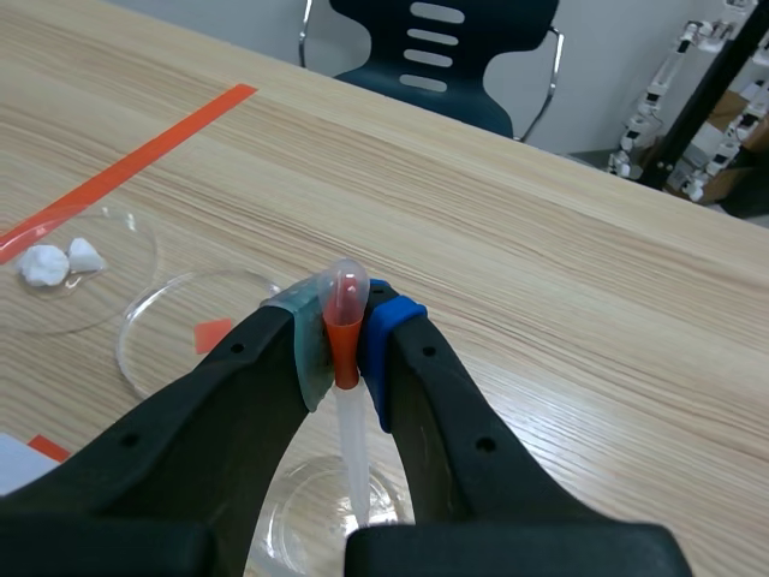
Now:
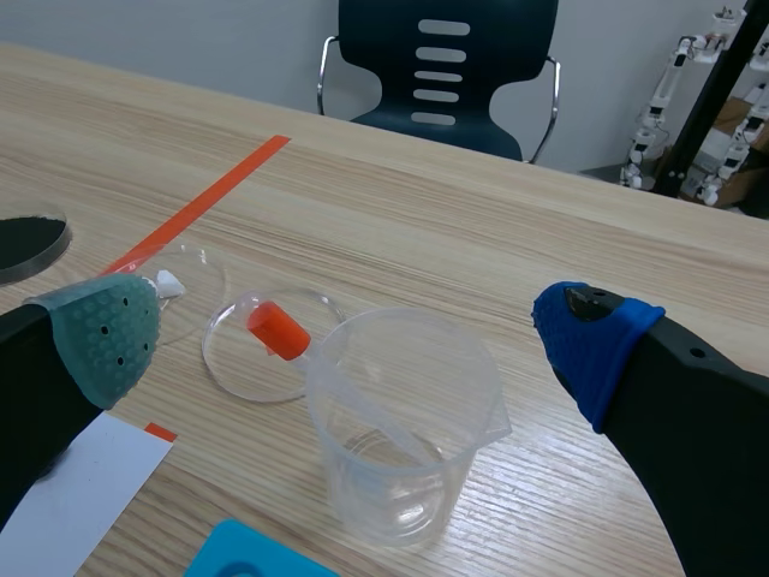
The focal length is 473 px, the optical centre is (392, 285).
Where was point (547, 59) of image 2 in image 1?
[550, 30]
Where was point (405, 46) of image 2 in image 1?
[399, 2]
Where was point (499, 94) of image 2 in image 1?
[495, 63]
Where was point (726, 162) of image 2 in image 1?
[715, 158]
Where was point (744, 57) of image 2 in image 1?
[748, 49]
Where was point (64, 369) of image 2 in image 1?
on the gripper
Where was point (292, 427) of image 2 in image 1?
hidden
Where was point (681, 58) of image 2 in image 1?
[685, 44]
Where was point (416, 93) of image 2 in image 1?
[407, 53]
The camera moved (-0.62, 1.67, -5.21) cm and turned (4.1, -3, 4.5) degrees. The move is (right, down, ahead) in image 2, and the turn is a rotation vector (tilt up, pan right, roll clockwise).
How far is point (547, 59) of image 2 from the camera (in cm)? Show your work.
Same point in image 1: (550, 30)
Lens distortion: small
Corrected for the turn = (550, 30) rotated by (-4.1, 3, -4.5) degrees = (553, 56)
Shift in x = 553 - 547 = 6 px, too small to triangulate
Depth by eye: about 100.4 cm
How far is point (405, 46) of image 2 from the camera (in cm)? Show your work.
Same point in image 1: (399, 2)
Lens distortion: small
Corrected for the turn = (399, 2) rotated by (-4.1, 3, -4.5) degrees = (403, 45)
Shift in x = 403 - 405 = -2 px, too small to triangulate
Depth by eye: about 103.5 cm
